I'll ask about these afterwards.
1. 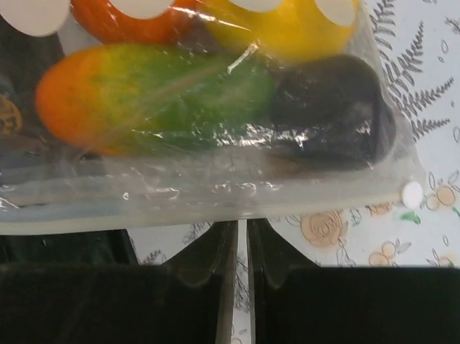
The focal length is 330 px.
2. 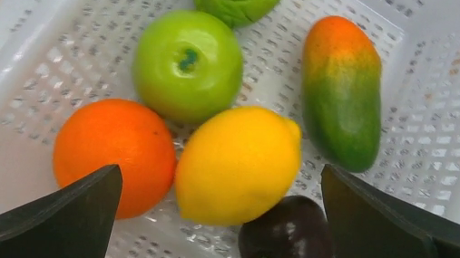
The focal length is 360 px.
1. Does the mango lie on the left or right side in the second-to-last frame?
left
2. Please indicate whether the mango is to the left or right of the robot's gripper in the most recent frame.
right
